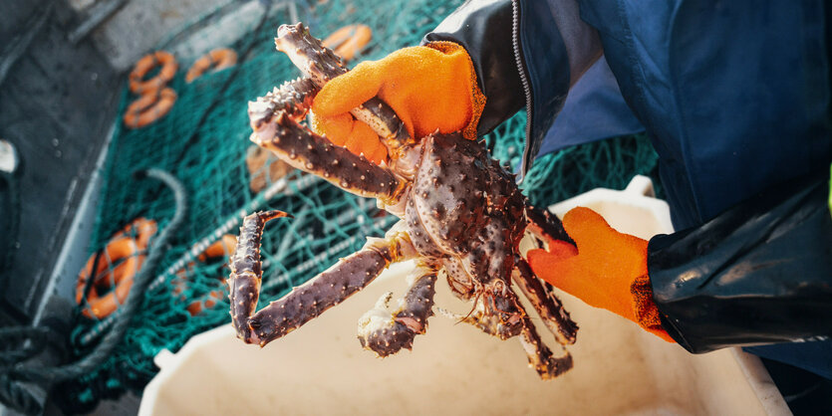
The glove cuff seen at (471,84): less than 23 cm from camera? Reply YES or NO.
NO
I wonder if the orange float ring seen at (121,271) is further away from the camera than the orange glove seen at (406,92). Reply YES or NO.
YES
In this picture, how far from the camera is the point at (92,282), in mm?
939
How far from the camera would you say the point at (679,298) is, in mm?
389
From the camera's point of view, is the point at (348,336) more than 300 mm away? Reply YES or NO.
YES
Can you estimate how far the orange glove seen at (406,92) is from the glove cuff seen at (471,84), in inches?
2.6
